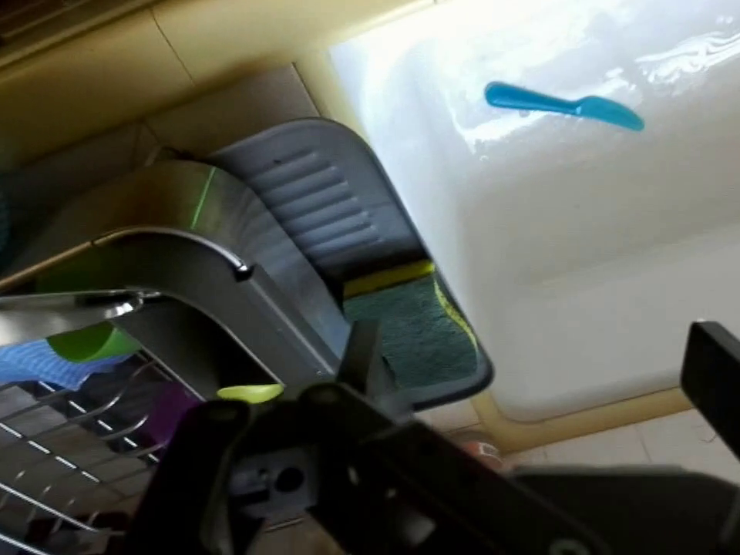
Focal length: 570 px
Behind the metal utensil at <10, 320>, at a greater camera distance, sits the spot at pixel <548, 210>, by 40 centimetres.
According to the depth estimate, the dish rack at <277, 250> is 36 centimetres from the camera.
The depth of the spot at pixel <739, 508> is 7 centimetres.
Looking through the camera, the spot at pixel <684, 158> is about 59 centimetres away.
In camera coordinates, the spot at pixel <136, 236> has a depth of 30 centimetres.
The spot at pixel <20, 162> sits 40 centimetres from the camera.
